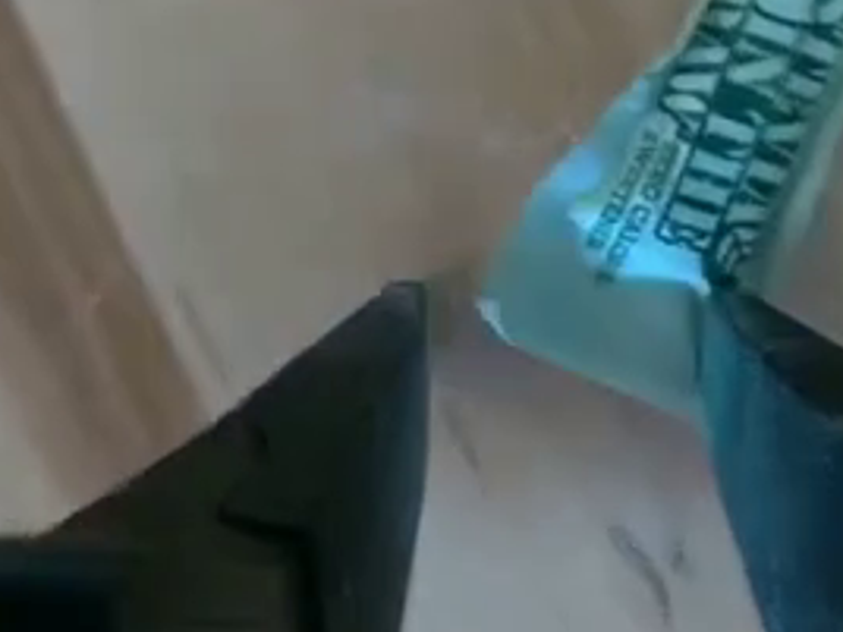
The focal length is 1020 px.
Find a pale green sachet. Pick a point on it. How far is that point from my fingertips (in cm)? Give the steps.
Where the fingertips would meet: at (582, 345), depth ~ 11.0 cm
Pale green sachet: at (665, 209), depth ~ 10.8 cm
Forward = object depth - fingertip depth = 10.8 - 11.0 = -0.2 cm
Right of the fingertips ~ 0.9 cm
Down from the fingertips ~ -1.5 cm
Total distance = sqrt(forward**2 + right**2 + down**2) = sqrt((-0.2)**2 + 0.9**2 + (-1.5)**2) = 1.8 cm
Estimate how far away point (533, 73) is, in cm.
11.0
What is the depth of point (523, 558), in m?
0.11
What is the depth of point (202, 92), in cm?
10.8
